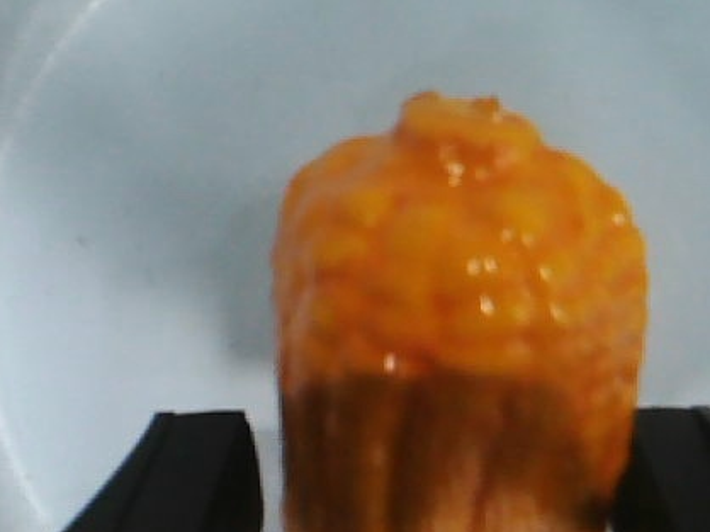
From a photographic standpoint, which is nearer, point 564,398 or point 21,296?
point 564,398

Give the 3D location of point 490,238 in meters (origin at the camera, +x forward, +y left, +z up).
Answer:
(0.091, -0.015, 0.003)

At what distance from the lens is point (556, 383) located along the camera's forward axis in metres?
0.092

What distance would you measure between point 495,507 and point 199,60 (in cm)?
9.3

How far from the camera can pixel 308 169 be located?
0.356 feet

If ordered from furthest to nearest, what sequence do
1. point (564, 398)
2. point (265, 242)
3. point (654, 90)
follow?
point (265, 242) > point (654, 90) > point (564, 398)

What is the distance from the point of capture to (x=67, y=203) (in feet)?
0.521

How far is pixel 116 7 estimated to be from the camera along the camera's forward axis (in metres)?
0.147

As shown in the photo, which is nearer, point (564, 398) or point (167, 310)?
point (564, 398)

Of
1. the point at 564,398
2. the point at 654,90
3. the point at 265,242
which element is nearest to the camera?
the point at 564,398

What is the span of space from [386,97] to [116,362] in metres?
0.074

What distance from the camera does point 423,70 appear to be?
14.2cm

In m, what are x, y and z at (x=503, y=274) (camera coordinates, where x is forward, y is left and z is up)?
(0.090, -0.016, -0.001)

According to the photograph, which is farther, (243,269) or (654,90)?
(243,269)

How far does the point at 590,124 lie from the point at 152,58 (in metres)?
0.077

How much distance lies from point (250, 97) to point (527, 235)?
0.073 meters

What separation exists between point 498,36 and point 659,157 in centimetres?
3.4

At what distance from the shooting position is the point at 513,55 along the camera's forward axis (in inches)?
5.46

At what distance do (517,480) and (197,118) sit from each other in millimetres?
89

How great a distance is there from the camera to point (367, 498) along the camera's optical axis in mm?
95

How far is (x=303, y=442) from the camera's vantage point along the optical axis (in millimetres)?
98

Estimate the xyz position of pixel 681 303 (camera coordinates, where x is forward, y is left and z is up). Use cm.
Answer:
(14.1, -5.6, -0.6)

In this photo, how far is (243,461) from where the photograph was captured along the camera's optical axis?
110mm
